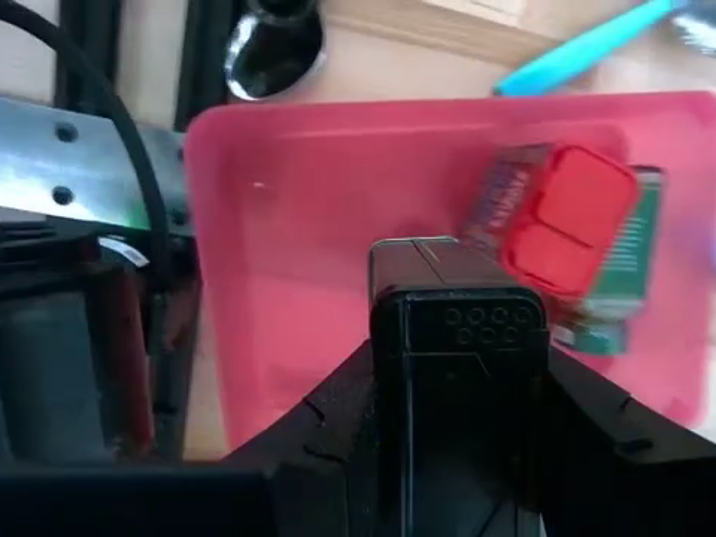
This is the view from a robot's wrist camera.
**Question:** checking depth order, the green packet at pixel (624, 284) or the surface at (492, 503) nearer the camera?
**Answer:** The surface at (492, 503) is nearer.

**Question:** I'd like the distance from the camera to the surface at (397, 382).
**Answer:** Roughly 3.3 in from the viewpoint.

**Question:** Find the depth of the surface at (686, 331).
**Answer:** 9.9 in from the camera.

